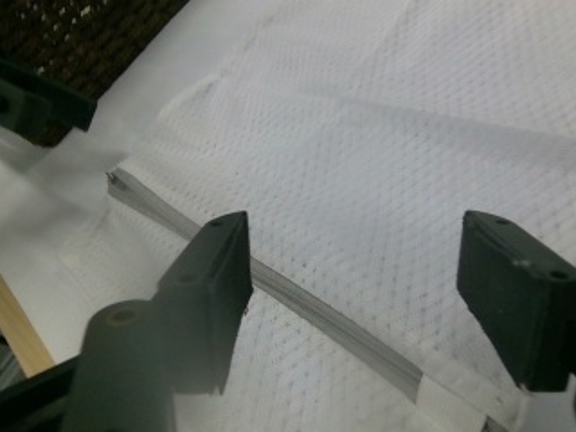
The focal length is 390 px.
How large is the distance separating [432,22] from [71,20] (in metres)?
0.322

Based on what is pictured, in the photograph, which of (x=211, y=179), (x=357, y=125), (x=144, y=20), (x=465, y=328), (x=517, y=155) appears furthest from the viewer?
(x=144, y=20)

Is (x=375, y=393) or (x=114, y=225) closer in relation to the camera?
(x=375, y=393)

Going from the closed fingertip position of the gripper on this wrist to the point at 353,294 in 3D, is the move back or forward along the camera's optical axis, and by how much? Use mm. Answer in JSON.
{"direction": "forward", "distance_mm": 60}

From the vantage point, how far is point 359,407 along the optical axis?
0.148 m

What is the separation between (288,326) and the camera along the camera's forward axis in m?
0.178

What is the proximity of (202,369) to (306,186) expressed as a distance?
0.152m

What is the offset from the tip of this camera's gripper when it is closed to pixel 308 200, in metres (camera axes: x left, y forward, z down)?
(0.007, 0.097, -0.015)

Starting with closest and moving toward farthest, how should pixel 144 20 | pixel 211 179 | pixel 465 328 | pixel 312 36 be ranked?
pixel 465 328 → pixel 211 179 → pixel 312 36 → pixel 144 20

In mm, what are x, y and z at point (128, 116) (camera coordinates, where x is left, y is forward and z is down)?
(141, 361, -89)

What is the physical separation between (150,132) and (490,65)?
0.251 metres

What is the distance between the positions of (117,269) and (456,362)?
208mm

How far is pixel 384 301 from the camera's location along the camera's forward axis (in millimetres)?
163

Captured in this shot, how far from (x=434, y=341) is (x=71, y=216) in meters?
0.287

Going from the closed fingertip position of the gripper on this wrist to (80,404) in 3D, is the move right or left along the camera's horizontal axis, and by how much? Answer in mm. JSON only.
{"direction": "left", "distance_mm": 43}

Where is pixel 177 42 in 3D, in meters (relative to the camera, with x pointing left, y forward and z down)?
(0.107, 0.393, -0.171)

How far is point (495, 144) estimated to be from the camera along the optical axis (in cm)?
17.3

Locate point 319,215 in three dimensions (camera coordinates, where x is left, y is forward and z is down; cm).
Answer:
(-1.7, 20.0, 0.0)

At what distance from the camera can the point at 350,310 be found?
16.8 centimetres

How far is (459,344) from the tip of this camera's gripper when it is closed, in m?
0.069

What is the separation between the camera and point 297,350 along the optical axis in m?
0.171

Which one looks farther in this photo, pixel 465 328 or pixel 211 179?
pixel 211 179

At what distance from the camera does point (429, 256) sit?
0.537 ft

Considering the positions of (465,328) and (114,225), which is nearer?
(465,328)

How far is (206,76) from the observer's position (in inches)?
13.03

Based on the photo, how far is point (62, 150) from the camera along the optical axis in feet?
1.269
